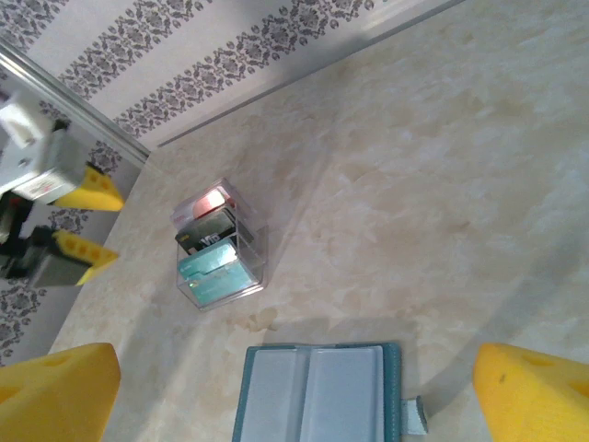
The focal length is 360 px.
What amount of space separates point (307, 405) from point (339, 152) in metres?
0.295

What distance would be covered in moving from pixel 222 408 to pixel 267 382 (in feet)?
0.219

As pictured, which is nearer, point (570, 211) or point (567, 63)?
point (570, 211)

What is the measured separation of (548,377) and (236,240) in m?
0.358

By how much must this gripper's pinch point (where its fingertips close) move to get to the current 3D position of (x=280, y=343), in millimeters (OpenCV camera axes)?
(-15, 82, 267)

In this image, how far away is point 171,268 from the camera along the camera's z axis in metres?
0.554

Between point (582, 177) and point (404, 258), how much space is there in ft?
0.483

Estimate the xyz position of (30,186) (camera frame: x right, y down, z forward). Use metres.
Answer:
(-0.181, -0.026, 0.245)

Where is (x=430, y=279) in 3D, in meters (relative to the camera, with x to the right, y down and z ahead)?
(0.113, 0.046, 0.302)

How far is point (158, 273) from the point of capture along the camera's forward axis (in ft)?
1.873

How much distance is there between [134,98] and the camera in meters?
0.788

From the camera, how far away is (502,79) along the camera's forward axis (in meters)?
0.365

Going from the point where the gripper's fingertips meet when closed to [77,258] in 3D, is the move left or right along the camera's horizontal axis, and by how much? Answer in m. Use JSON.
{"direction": "left", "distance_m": 0.179}

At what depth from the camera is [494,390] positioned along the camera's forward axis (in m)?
0.085

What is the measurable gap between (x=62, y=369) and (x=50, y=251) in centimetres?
24.5

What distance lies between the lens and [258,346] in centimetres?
36.3

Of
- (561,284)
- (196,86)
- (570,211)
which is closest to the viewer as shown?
(561,284)

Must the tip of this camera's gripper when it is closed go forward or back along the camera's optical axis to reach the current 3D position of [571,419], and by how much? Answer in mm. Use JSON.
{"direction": "back", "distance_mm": 30}

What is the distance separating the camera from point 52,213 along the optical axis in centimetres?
76.6

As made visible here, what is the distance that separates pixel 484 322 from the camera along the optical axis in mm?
261

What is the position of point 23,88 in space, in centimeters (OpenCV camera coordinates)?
(-57.3, -28.7, 75.6)

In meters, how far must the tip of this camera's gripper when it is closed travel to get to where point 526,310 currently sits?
0.225

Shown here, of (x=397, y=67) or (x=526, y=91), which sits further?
(x=397, y=67)

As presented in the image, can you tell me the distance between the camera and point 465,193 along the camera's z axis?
0.324 metres

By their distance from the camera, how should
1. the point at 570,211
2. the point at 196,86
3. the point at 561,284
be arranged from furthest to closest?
1. the point at 196,86
2. the point at 570,211
3. the point at 561,284

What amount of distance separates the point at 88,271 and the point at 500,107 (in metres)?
0.406

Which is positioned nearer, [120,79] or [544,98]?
[544,98]
